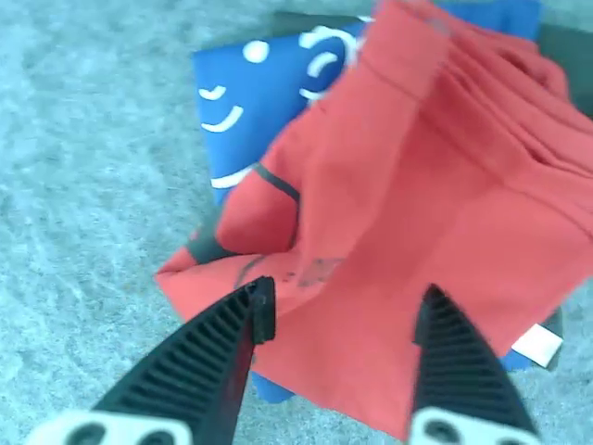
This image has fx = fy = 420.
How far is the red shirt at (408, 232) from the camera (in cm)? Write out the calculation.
Actual span ≈ 17.6 cm
Endpoints: (282, 386), (551, 61)
Span in the image = √((551 − 282)² + (386 − 61)²) = 422 px
Depth = focal length × actual span ÷ span in the image = 420 × 17.6 ÷ 422 = 17.5 cm
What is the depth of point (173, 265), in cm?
18.3
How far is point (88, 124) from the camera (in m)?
0.203
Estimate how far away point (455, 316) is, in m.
0.110
